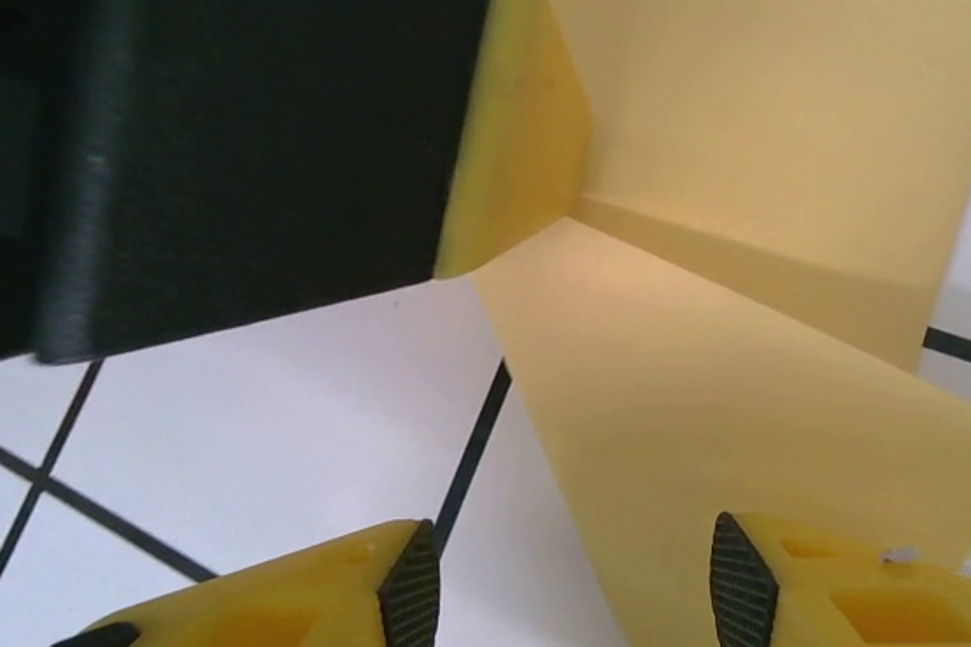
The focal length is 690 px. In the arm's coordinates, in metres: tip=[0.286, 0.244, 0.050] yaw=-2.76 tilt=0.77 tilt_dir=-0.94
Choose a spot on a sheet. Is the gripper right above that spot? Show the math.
Sheet: pixel (772, 135)
Spot straight below the gripper: (624, 537)
Error right in the image: about 0.034 m
Error up in the image: about 0.077 m
Image right, in the arm's axes = (cos(yaw), sin(yaw)) = (cos(-2.76), sin(-2.76)) = (-0.928, -0.372)
Image up, in the arm's axes = (-sin(yaw), cos(yaw)) = (0.372, -0.928)
Move = error right * image right + error up * image up = 0.034 * (-0.928, -0.372) + 0.077 * (0.372, -0.928) = (-0.003, -0.084) m
New position = tip + move = (0.286, 0.244) + (-0.003, -0.084) = (0.283, 0.160) m
Distance to move = sqrt((-0.003)^2 + (-0.084)^2) = 0.084 m
Lined up (within 0.02 m)? 0.084 >= 0.02, so no
